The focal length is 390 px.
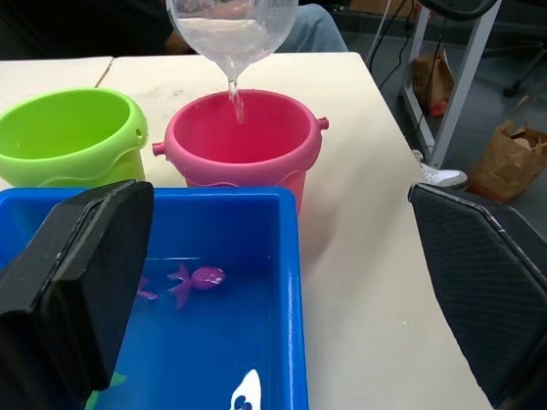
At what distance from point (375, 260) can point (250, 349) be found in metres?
0.130

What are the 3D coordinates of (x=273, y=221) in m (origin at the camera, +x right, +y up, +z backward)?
(0.000, -0.011, -0.261)

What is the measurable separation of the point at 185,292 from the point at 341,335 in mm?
111

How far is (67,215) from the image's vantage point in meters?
0.068

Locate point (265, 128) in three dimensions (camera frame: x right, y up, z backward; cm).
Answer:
(-0.7, 6.8, -34.2)

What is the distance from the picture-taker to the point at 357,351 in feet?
0.830

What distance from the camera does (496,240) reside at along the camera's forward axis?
6.9cm

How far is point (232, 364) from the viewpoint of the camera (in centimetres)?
23.4

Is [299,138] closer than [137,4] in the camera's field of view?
Yes

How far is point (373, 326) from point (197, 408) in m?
0.128

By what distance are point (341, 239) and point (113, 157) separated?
0.634 ft

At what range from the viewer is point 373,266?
311 millimetres

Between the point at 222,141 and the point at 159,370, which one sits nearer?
the point at 159,370

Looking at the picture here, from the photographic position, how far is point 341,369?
243mm

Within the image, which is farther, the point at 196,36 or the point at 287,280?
the point at 196,36

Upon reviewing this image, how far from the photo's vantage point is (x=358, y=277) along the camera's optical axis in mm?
302

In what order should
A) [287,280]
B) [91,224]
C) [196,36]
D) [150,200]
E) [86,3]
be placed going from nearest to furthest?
[91,224] → [150,200] → [287,280] → [196,36] → [86,3]

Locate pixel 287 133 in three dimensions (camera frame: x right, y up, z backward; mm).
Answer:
(12, 62, -337)

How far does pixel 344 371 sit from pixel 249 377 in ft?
0.198

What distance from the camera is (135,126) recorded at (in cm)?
29.7

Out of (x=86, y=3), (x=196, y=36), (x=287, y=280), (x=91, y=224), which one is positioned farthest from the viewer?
(x=86, y=3)

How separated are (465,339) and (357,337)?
0.634ft

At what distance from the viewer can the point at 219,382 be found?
226 millimetres
